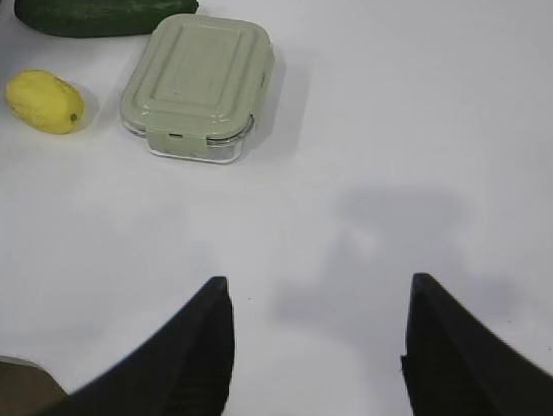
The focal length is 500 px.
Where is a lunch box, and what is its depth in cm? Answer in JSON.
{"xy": [200, 85], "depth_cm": 39.9}
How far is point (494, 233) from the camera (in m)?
0.407
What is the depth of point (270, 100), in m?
0.478
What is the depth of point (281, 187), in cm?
42.0
